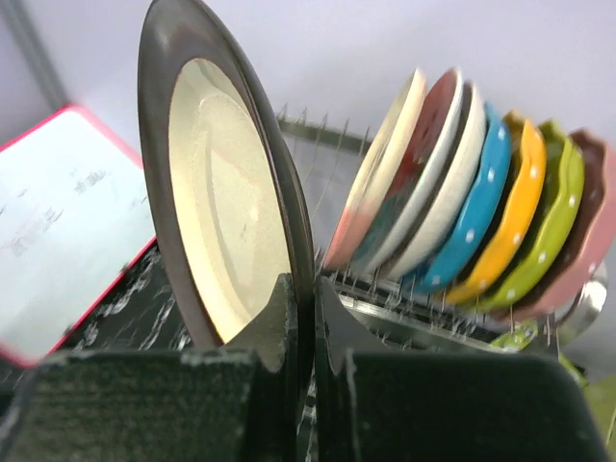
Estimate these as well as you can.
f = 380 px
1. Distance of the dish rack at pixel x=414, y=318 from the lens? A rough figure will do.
Looks like 14 inches.
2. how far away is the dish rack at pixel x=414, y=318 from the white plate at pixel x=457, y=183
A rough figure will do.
About 5 inches, straight-line.
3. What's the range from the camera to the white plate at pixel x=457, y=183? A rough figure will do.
11 inches or so.
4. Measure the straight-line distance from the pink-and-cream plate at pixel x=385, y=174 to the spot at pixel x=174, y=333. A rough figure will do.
The distance is about 22 inches.
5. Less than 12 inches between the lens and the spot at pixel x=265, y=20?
No.
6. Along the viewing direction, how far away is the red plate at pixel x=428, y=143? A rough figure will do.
I'd say 11 inches.
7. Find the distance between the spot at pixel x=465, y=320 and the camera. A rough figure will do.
I'd say 14 inches.
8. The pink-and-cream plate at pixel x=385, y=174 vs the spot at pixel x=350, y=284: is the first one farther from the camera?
No.
